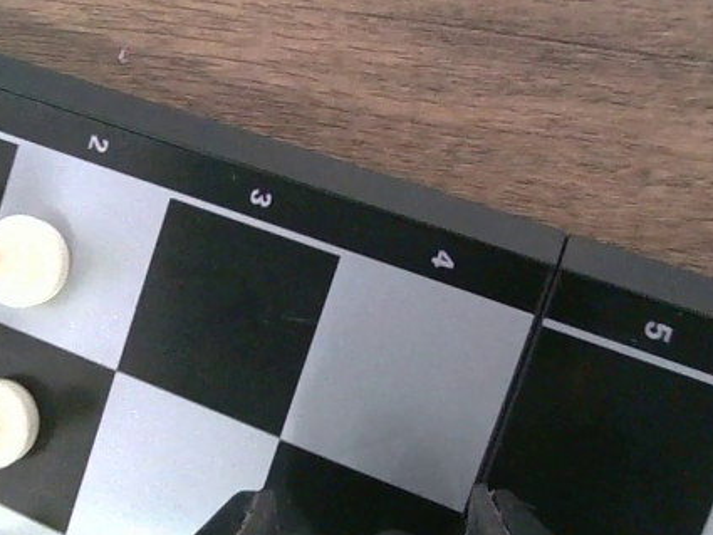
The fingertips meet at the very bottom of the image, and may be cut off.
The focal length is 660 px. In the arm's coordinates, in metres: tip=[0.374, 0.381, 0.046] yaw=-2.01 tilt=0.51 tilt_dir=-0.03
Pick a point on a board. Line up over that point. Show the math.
Board: at (291, 321)
Going straight down, the gripper lands at: (383, 513)
Error right in the image: about -0.015 m
Error up in the image: about 0.030 m
Image right, in the arm's axes = (cos(yaw), sin(yaw)) = (cos(-2.01), sin(-2.01)) = (-0.425, -0.905)
Image up, in the arm's axes = (-sin(yaw), cos(yaw)) = (0.905, -0.425)
Move = error right * image right + error up * image up = -0.015 * (-0.425, -0.905) + 0.030 * (0.905, -0.425) = (0.034, 0.001) m
Goal = tip + move = (0.374, 0.381) + (0.034, 0.001) = (0.408, 0.382) m
Length of the move = sqrt(0.034^2 + 0.001^2) = 0.034 m
Lined up before the move (within 0.02 m)? 0.034 >= 0.02, so no
